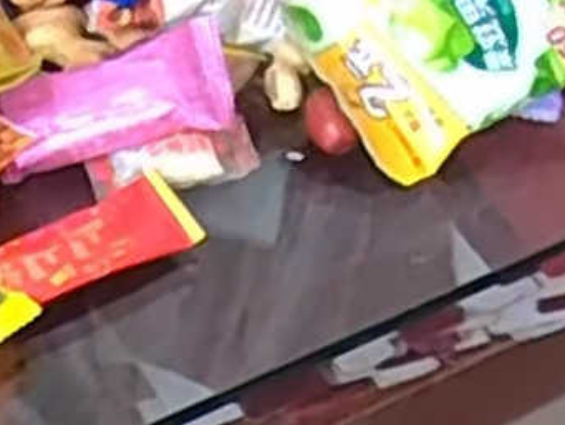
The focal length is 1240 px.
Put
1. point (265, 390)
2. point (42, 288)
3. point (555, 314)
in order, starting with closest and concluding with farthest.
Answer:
point (42, 288)
point (265, 390)
point (555, 314)

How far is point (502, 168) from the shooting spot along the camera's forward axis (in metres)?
0.893

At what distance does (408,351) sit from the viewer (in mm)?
862

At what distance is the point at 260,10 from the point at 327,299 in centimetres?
131.8

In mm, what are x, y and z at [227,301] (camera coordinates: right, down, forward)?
(-80, 129, 1801)

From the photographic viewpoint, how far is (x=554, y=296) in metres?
0.913

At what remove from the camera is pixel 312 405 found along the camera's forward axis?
824 millimetres

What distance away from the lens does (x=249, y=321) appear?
1.815 metres

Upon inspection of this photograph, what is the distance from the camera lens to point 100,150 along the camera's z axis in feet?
1.464

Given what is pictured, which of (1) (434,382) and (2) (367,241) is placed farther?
(2) (367,241)

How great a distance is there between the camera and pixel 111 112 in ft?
1.449

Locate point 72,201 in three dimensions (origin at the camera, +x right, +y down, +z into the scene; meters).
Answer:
(-0.079, -0.004, 0.458)

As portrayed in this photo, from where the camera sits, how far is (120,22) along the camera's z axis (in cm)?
48.4

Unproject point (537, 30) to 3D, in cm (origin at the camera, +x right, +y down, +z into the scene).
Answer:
(9.9, -7.1, 49.0)

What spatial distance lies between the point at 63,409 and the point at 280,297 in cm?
36.0

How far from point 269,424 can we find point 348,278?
3.188 ft

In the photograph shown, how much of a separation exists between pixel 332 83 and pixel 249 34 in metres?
0.051

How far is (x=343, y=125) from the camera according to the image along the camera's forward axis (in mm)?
469

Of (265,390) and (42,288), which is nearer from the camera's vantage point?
(42,288)

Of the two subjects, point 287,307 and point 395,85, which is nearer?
point 395,85

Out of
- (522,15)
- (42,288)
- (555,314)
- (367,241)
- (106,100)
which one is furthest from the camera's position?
(367,241)

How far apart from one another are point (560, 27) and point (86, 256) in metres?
0.210

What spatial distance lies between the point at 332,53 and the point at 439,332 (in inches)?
16.89
